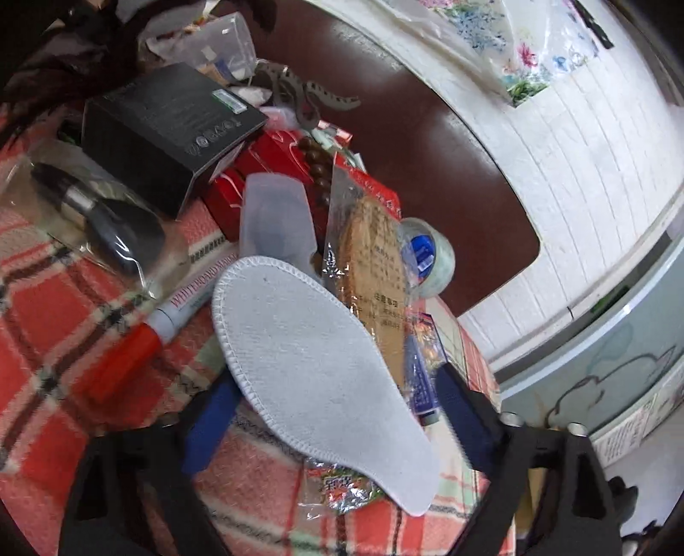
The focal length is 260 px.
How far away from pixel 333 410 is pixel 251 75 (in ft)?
1.016

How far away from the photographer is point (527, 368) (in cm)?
56.0

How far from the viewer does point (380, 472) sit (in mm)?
126

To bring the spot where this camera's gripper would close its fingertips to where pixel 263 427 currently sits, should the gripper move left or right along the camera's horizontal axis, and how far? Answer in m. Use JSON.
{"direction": "left", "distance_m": 0.040}

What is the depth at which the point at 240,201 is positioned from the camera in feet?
0.567

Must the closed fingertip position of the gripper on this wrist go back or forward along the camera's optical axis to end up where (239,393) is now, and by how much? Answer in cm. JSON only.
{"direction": "back", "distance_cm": 3.0}

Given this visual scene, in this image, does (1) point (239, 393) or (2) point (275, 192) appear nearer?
(1) point (239, 393)

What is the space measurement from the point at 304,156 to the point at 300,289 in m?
0.142

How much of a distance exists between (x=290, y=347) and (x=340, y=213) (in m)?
0.104

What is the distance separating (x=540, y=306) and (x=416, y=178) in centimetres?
41.3

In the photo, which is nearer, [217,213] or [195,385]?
[195,385]

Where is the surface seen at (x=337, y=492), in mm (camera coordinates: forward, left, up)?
(114, 2, -110)

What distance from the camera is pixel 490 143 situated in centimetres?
35.4

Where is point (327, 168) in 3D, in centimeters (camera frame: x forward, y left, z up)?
(20.6, 1.1, 10.4)

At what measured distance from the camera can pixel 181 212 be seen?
0.438 ft

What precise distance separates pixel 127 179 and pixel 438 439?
0.327m

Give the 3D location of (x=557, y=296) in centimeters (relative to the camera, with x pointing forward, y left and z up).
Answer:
(46.1, -50.1, -0.9)

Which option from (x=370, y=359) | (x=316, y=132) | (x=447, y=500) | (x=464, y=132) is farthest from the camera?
(x=464, y=132)

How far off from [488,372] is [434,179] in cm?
37.0

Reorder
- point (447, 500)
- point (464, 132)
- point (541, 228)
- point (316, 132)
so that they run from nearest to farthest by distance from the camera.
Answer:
point (447, 500) → point (316, 132) → point (464, 132) → point (541, 228)

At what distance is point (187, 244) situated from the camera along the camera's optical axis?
0.467 feet

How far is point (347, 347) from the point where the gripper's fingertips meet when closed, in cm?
1.0

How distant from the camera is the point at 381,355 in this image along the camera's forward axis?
153 mm

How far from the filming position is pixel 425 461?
0.165 meters

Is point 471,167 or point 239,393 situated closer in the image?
point 239,393

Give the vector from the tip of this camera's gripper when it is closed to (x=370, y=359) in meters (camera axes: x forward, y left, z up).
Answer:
(0.015, -0.015, -0.001)

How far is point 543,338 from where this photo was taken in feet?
1.649
